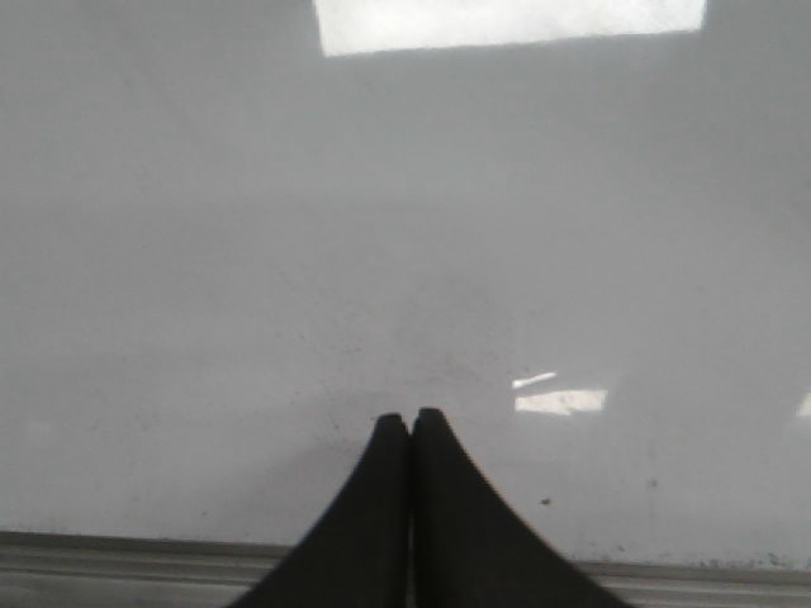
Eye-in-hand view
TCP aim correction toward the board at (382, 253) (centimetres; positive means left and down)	[0.7, -2.8]
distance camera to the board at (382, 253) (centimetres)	14.5
